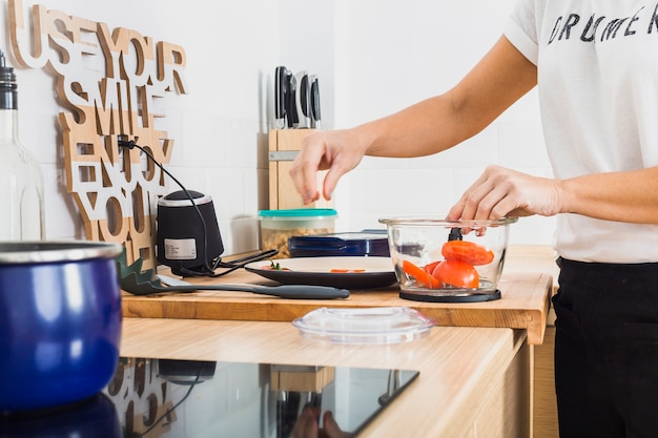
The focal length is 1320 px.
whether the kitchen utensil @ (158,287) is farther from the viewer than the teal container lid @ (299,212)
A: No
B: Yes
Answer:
A
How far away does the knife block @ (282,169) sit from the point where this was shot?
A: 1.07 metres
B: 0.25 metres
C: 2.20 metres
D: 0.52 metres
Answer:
C
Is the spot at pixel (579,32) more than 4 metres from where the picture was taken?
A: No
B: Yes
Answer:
A
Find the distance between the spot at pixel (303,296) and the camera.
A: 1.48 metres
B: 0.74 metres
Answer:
A
